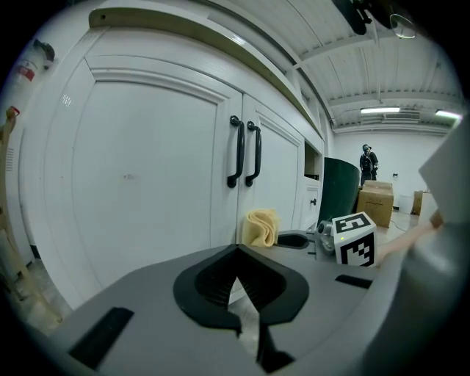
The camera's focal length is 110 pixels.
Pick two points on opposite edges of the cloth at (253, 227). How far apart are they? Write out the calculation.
Actual size ~ 6.2 cm
Opposite edges: (241, 226), (277, 229)
Size in the image = sqrt((277 - 241)**2 + (229 - 226)**2) = 36 px
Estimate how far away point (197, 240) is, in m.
0.157
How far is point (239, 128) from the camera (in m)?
0.161
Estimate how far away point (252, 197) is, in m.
0.216
